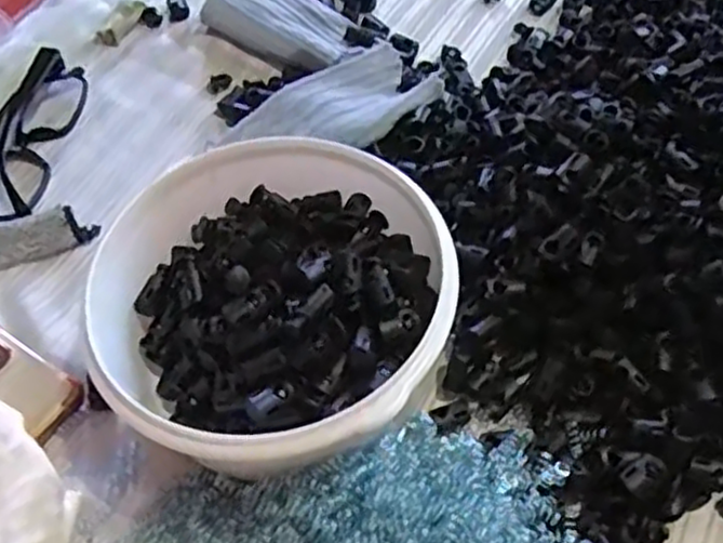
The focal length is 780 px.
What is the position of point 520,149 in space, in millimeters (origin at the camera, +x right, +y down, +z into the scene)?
(86, -66, 417)

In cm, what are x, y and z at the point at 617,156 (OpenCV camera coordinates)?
(13.2, -5.9, 39.6)

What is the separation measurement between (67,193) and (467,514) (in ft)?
1.05

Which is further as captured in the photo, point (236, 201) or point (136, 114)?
point (136, 114)

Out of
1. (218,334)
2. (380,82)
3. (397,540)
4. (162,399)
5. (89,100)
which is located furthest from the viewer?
(89,100)

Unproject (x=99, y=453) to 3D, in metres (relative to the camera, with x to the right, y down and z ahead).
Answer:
(-0.128, 0.089, 0.389)

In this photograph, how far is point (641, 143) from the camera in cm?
40.0

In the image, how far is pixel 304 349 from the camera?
335 mm

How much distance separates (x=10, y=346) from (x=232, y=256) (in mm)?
135

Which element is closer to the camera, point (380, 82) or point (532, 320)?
point (532, 320)

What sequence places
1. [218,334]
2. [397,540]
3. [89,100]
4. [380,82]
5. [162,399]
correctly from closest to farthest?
[397,540] < [218,334] < [162,399] < [380,82] < [89,100]

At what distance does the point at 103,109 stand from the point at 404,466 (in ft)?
1.08

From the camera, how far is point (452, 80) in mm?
493

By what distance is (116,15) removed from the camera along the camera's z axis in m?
0.58

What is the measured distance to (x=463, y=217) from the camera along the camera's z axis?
41.3cm

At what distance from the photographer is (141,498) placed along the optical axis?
37.2cm

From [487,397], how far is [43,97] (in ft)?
1.18

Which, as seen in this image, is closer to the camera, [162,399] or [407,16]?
[162,399]

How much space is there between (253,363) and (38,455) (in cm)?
11.1

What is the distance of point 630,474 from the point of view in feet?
1.09

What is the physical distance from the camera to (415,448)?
347 mm

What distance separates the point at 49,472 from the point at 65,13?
35.9 centimetres

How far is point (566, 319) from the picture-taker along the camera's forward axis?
1.228ft
